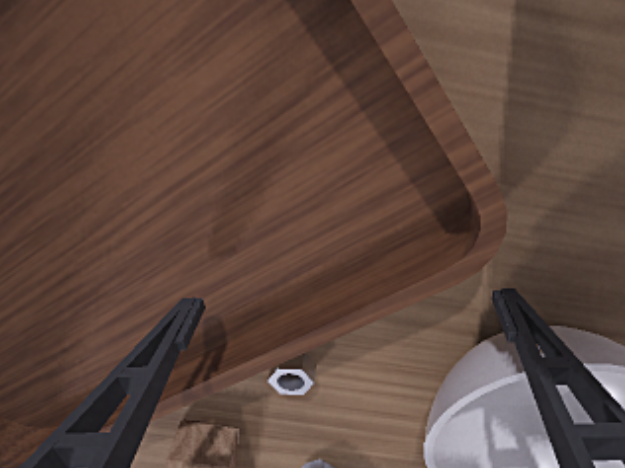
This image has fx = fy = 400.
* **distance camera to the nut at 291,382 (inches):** 7.0
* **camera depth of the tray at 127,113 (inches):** 4.5
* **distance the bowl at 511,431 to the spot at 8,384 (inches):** 8.5
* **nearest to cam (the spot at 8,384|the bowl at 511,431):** bowl at 511,431
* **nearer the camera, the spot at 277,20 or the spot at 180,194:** spot at 277,20
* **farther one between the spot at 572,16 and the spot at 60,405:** spot at 60,405
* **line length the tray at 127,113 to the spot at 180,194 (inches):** 1.1
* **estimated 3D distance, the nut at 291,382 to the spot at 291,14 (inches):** 5.5
